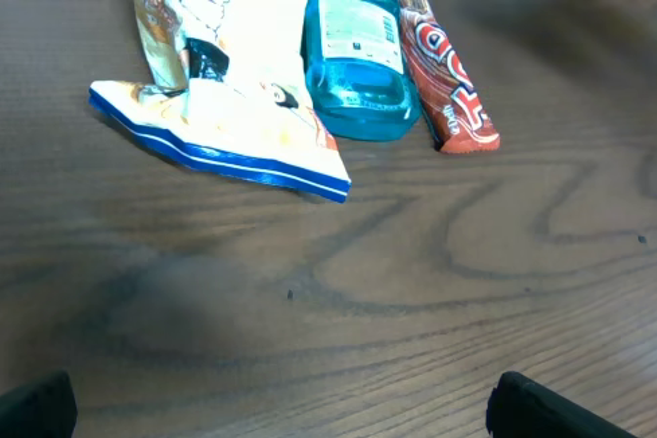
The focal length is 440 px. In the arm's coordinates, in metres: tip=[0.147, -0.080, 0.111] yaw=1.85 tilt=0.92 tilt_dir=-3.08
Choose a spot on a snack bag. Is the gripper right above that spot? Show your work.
Snack bag: pixel (221, 114)
Spot straight below the gripper: (202, 422)
Gap right in the image: about -0.009 m (as if seen from straight overhead; perspective puts the point's pixel right of the landing spot)
Gap up in the image: about 0.141 m
Image right, in the arm's axes = (cos(yaw), sin(yaw)) = (cos(1.85), sin(1.85)) = (-0.276, 0.961)
Image up, in the arm's axes = (-sin(yaw), cos(yaw)) = (-0.961, -0.276)
Move = gap right * image right + gap up * image up = -0.009 * (-0.276, 0.961) + 0.141 * (-0.961, -0.276) = (-0.133, -0.048) m
Goal = tip + move = (0.147, -0.080) + (-0.133, -0.048) = (0.014, -0.128) m
Distance to move = sqrt((-0.133)^2 + (-0.048)^2) = 0.141 m
Lined up (within 0.02 m)? 0.141 >= 0.02, so no
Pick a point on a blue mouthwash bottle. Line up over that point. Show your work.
Blue mouthwash bottle: pixel (362, 88)
Spot straight below the gripper: (202, 422)
Gap right in the image: about 0.077 m
Gap up in the image: about 0.192 m
Image right, in the arm's axes = (cos(yaw), sin(yaw)) = (cos(1.85), sin(1.85)) = (-0.276, 0.961)
Image up, in the arm's axes = (-sin(yaw), cos(yaw)) = (-0.961, -0.276)
Move = gap right * image right + gap up * image up = 0.077 * (-0.276, 0.961) + 0.192 * (-0.961, -0.276) = (-0.206, 0.021) m
Goal = tip + move = (0.147, -0.080) + (-0.206, 0.021) = (-0.059, -0.059) m
Distance to move = sqrt((-0.206)^2 + 0.021^2) = 0.207 m
Lined up before moving (within 0.02 m)? 0.207 >= 0.02, so no
